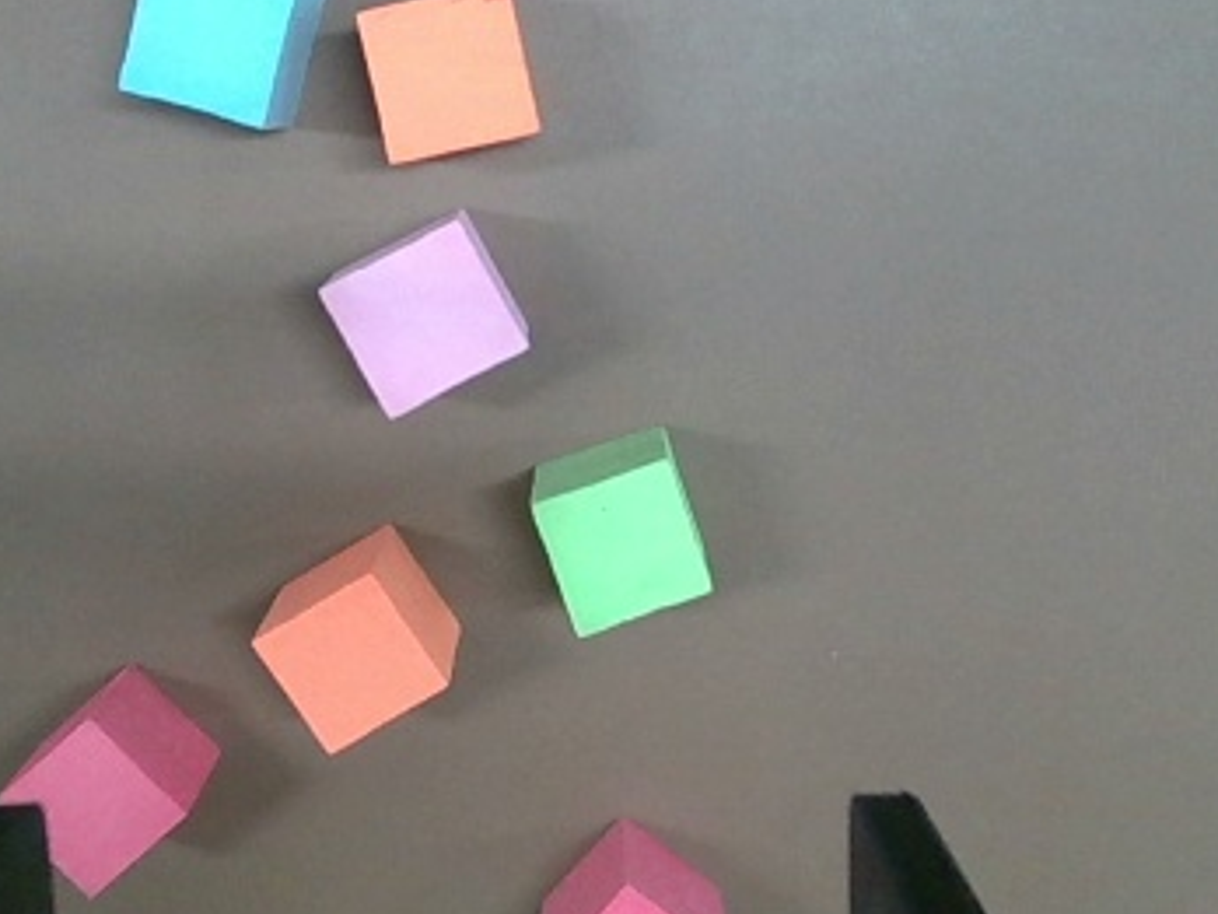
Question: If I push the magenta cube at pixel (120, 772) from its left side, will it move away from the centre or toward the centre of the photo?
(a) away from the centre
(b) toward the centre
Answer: (b)

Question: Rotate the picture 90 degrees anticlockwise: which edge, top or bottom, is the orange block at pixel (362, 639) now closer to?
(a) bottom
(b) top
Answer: (a)

